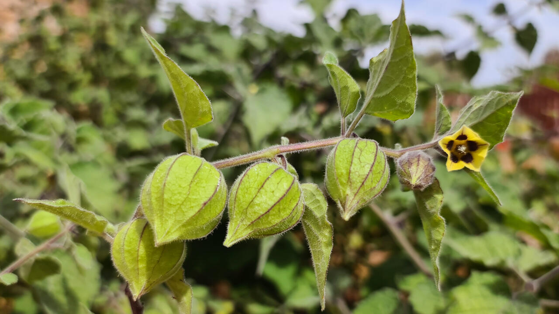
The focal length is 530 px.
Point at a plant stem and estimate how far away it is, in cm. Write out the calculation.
Pixel: (305, 147)
Opposite edges: (212, 162), (435, 142)
Apparent size = √((435 − 212)² + (162 − 142)²) = 224 px
Actual size ≈ 8.8 cm
Distance = focal length × actual size ÷ apparent size = 530 × 8.8 ÷ 224 = 20.8 cm
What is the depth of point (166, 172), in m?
0.187
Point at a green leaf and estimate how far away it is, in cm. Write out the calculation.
Pixel: (317, 233)
Opposite edges: (312, 183), (323, 309)
Apparent size = √((323 − 312)² + (309 − 183)²) = 126 px
Actual size ≈ 4.7 cm
Distance = focal length × actual size ÷ apparent size = 530 × 4.7 ÷ 126 = 19.8 cm
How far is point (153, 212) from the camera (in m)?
0.188
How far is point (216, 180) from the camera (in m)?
0.188
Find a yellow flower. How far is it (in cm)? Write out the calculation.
Pixel: (464, 149)
Opposite edges: (439, 144), (487, 153)
Apparent size = √((487 − 439)² + (153 − 144)²) = 49 px
Actual size ≈ 1.9 cm
Distance = focal length × actual size ÷ apparent size = 530 × 1.9 ÷ 49 = 20.6 cm
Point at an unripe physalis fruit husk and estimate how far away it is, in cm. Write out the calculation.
Pixel: (184, 198)
Opposite edges: (156, 244), (207, 162)
Apparent size = √((207 − 156)² + (244 − 162)²) = 97 px
Actual size ≈ 3.4 cm
Distance = focal length × actual size ÷ apparent size = 530 × 3.4 ÷ 97 = 18.6 cm
